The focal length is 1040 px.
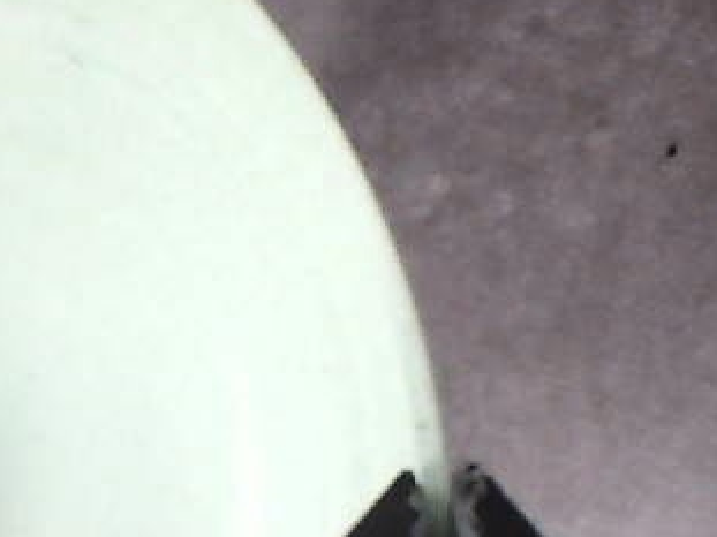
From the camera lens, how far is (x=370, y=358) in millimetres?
151

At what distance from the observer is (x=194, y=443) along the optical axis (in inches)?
6.79

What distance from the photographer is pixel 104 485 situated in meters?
0.18

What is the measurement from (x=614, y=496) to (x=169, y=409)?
17.8cm

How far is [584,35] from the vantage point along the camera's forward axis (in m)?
0.32

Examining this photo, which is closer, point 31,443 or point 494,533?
point 494,533

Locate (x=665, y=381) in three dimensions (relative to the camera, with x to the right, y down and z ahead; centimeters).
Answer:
(9.1, 3.4, 30.2)

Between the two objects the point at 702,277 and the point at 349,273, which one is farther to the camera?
the point at 702,277

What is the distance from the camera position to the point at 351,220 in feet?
0.49

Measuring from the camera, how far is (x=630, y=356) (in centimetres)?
30.7

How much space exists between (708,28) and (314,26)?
13.1cm

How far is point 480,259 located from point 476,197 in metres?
0.02

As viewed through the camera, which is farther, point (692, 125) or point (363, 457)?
point (692, 125)

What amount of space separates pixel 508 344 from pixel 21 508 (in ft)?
0.57

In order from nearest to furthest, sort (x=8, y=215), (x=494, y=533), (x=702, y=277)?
1. (x=494, y=533)
2. (x=8, y=215)
3. (x=702, y=277)

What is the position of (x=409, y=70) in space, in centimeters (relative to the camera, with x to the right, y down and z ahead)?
(1.7, -6.5, 34.2)

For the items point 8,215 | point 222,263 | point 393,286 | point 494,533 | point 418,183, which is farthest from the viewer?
point 418,183

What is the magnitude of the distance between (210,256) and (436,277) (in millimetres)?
174

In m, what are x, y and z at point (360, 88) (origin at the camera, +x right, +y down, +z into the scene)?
(0.001, -0.060, 0.349)

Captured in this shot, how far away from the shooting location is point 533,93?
1.061 ft

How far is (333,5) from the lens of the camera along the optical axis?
13.96 inches

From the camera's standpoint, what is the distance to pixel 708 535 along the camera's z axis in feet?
0.97

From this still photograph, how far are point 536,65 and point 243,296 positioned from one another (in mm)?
187
